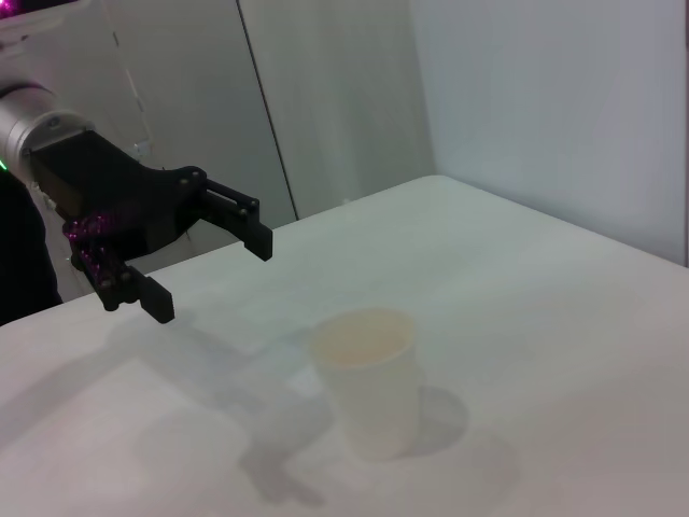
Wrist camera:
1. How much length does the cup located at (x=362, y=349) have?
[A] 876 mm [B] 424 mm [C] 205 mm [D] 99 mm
D
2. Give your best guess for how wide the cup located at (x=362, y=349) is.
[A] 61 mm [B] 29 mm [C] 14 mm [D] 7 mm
A
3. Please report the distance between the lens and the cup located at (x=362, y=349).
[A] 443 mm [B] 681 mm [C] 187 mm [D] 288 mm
A
